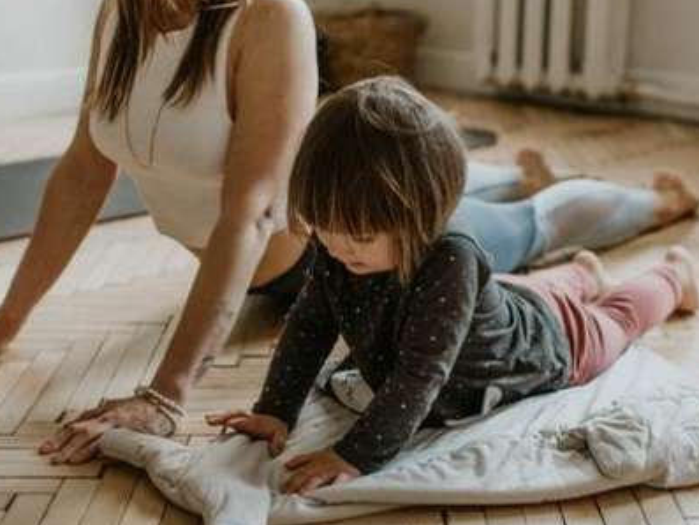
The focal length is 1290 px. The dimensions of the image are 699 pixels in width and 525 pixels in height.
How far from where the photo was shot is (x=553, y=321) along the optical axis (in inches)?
74.7

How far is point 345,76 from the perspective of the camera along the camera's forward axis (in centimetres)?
442

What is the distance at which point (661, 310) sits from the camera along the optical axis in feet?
7.07

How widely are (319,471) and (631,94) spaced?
117 inches

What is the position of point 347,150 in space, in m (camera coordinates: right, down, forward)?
(0.00, -0.13, 1.49)

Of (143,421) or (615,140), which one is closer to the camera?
(143,421)

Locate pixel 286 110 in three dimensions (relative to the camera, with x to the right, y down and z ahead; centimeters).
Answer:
(-9, -22, 182)

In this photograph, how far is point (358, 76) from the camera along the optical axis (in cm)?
435

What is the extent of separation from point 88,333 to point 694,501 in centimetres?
109

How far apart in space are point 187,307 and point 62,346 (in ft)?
1.68

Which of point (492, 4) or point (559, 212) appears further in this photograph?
point (492, 4)

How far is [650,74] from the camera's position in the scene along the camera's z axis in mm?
4253

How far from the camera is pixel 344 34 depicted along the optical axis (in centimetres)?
442

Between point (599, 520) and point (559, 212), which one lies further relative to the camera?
point (559, 212)

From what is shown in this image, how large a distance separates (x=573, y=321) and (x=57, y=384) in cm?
80

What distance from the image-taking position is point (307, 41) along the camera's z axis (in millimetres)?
1845

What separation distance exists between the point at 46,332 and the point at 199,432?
0.53m

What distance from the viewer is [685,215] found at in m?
3.03

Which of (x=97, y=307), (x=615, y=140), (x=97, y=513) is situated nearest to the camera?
(x=97, y=513)

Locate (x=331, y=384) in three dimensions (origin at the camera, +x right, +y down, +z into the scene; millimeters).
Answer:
(-25, 175, 1864)

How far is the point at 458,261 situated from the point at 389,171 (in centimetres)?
16

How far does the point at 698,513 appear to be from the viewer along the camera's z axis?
5.29 ft

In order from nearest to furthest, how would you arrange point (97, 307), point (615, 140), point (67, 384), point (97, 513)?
point (97, 513) < point (67, 384) < point (97, 307) < point (615, 140)
